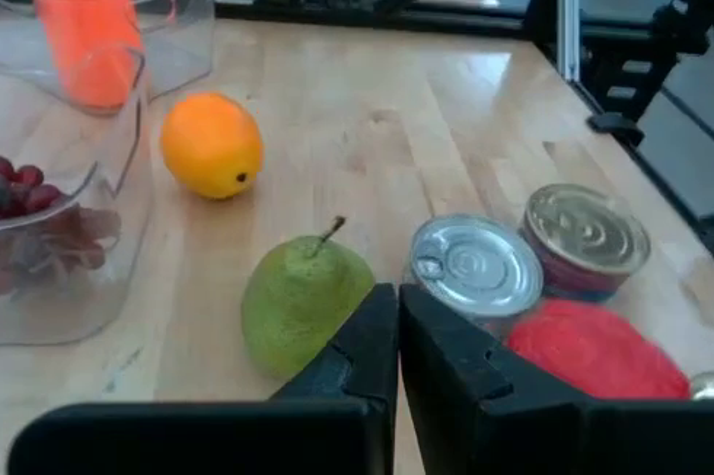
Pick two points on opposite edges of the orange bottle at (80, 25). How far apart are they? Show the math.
Real span ≈ 7.1 cm
Edges: (46, 32), (135, 16)
Span in the image = sqrt((135 - 46)^2 + (32 - 16)^2) = 90 px
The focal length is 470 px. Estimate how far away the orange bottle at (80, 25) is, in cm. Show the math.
Distance = focal length * real span / span in the image = 470 * 7.1 / 90 = 37.1 cm
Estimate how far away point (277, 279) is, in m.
0.245
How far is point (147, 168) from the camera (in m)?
0.372
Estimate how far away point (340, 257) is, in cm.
25.3
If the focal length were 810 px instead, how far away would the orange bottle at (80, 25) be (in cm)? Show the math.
Distance = focal length * real span / span in the image = 810 * 7.1 / 90 = 63.9 cm
